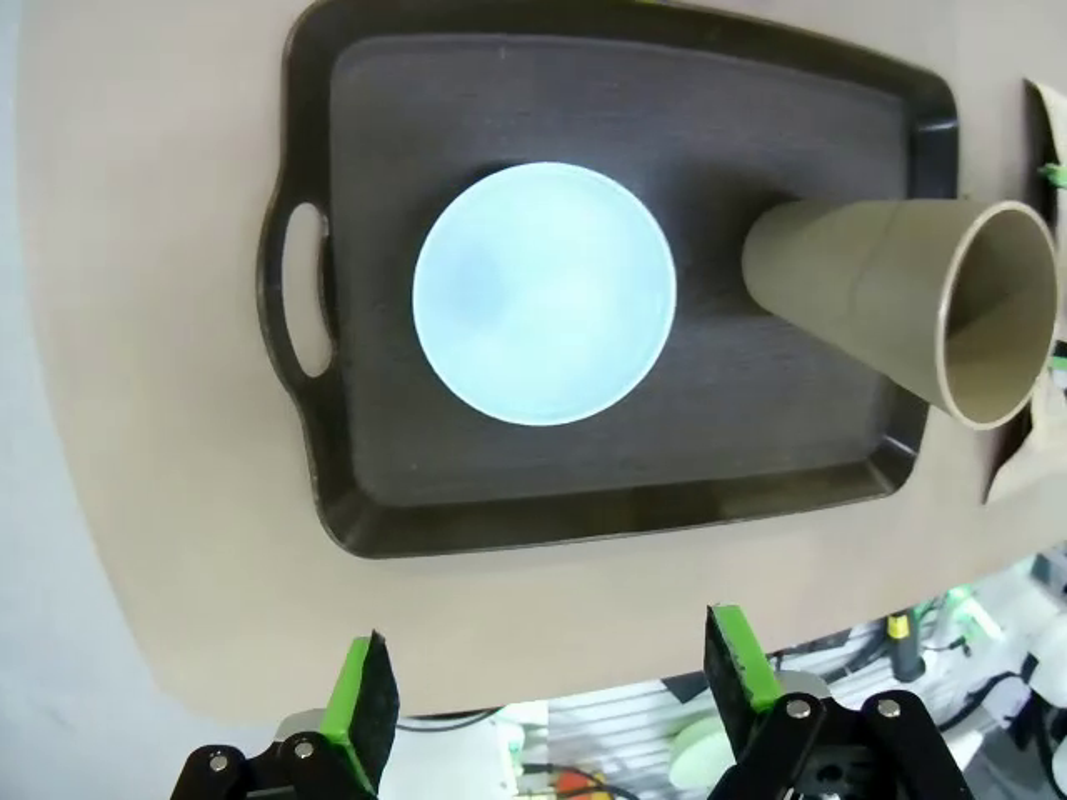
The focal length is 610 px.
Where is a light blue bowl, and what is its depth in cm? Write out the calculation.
Location: (546, 292)
Opposite edges: (414, 295), (676, 295)
Span in pixels = 676 − 414 = 262 px
Actual span ≈ 13.0 cm
Depth = focal length × actual span / span in pixels = 610 × 13.0 / 262 = 30.3 cm
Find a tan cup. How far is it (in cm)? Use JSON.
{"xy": [936, 290], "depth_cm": 18.3}
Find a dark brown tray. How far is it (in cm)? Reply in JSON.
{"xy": [721, 117], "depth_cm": 30.3}
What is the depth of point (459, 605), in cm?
38.1
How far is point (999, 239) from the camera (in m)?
0.201
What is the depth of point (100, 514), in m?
0.305
